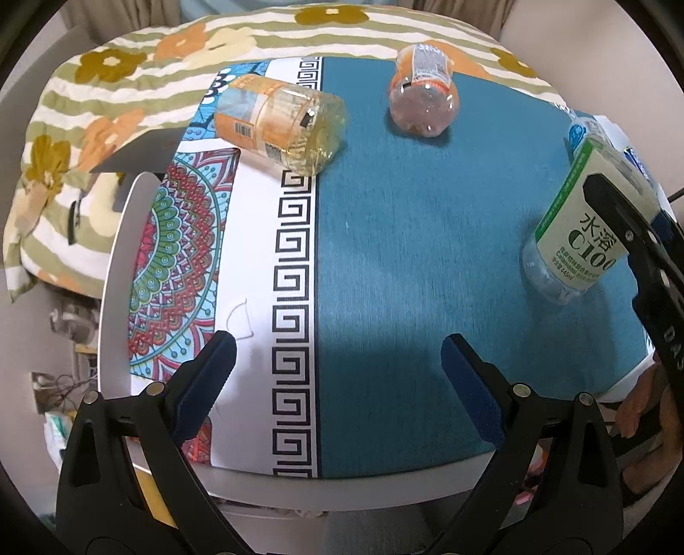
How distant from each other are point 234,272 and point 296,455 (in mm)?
119

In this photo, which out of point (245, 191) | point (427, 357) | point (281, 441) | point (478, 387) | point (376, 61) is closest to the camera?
point (478, 387)

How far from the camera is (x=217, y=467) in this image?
0.11m

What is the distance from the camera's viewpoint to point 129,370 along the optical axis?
0.404 ft

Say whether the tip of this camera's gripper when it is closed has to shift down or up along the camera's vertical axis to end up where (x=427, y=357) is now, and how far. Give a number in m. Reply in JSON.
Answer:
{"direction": "down", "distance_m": 0.022}

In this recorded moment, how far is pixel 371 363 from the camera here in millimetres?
143

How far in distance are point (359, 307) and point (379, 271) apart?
2.6 cm

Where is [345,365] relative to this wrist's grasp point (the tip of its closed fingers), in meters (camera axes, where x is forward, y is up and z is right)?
(0.012, -0.024, 0.003)

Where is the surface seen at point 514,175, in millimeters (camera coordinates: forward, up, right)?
(195, 80, 159)

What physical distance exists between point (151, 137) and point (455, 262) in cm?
59.3

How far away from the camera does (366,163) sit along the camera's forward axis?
0.19 metres

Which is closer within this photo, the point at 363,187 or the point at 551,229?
the point at 551,229

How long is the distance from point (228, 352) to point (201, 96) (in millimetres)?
665

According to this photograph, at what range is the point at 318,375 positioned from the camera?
0.14 meters

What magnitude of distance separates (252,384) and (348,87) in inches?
10.61

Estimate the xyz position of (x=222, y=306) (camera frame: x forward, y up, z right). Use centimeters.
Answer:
(15.1, -2.7, -7.4)

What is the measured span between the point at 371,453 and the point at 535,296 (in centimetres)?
15.9

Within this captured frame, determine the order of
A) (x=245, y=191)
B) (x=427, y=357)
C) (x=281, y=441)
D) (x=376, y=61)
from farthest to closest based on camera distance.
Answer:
(x=376, y=61), (x=245, y=191), (x=427, y=357), (x=281, y=441)

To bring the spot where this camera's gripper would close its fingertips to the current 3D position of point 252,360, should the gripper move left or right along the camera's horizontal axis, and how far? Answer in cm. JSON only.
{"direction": "left", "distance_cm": 5.1}

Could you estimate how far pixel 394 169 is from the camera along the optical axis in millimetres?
188

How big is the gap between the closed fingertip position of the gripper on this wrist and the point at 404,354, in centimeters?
4.5

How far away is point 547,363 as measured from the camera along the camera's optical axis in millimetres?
141

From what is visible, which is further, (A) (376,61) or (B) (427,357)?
(A) (376,61)

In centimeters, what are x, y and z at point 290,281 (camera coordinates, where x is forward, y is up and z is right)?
(15.8, -1.2, -3.1)

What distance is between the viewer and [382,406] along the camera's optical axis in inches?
5.26

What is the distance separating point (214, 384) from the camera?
0.08 meters

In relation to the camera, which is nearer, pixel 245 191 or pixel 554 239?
pixel 554 239
